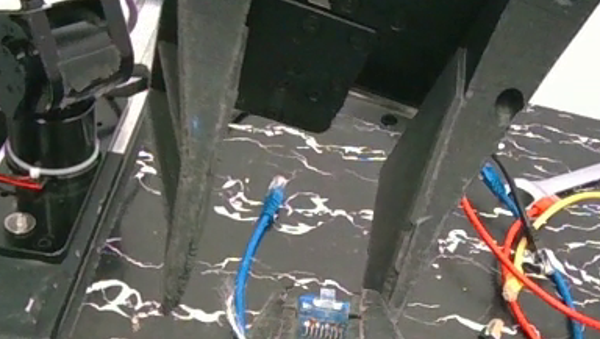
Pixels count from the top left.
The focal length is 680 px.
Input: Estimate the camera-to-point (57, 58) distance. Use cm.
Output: Point (57, 58) sits about 44.4 centimetres away.
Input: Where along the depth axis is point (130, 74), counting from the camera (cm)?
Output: Approximately 49.0 centimetres.
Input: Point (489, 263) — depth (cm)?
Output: I'd estimate 55.9 centimetres.
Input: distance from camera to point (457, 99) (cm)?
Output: Roughly 17.8 centimetres from the viewpoint.
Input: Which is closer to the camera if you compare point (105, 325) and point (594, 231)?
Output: Point (105, 325) is in front.
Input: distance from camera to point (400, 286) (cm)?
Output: Roughly 18.3 centimetres from the viewpoint.
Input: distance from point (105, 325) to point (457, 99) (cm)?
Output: I'd say 33.6 centimetres.
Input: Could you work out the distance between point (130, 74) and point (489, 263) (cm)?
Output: About 32.0 centimetres, straight-line.
